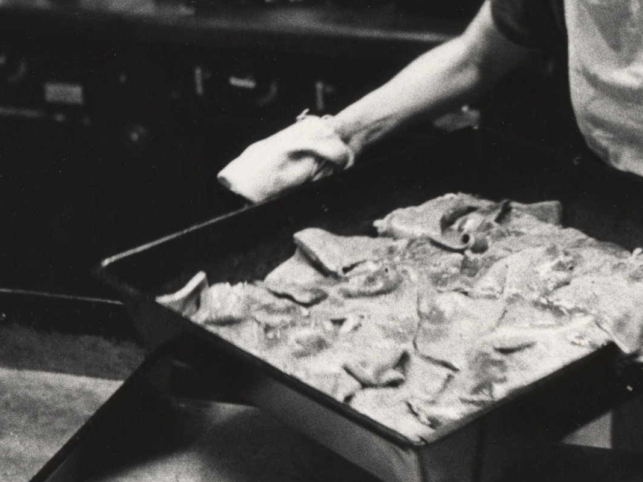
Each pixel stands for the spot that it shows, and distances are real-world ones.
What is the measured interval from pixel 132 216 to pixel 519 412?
2425 millimetres

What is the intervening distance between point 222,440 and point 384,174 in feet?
1.74

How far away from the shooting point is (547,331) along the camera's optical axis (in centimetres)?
176

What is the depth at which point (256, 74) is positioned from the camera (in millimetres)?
3490

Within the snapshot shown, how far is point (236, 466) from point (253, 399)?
24cm

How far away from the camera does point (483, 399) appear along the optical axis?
1651mm

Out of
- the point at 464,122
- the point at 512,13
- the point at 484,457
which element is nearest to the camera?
the point at 484,457

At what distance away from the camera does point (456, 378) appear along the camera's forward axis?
1720mm

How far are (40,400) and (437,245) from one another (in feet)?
2.20

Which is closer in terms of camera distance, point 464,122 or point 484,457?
point 484,457

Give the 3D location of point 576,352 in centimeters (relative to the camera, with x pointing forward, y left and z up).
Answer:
(170, -33, -15)

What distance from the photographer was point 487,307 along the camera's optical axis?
187cm

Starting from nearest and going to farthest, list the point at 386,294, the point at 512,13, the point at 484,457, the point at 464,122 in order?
1. the point at 484,457
2. the point at 386,294
3. the point at 512,13
4. the point at 464,122

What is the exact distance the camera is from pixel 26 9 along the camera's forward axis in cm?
364

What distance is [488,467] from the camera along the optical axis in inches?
60.1

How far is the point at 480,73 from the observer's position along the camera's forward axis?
2411 millimetres

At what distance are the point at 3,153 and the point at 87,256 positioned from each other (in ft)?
1.24

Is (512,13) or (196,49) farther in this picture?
(196,49)

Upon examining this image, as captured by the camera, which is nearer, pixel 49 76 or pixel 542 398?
pixel 542 398

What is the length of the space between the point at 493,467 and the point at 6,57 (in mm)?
2586

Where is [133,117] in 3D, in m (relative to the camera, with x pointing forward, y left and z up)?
(3.67, 0.51, 0.34)

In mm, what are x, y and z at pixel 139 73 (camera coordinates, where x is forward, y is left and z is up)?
(3613, 489, 454)

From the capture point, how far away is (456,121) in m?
3.22
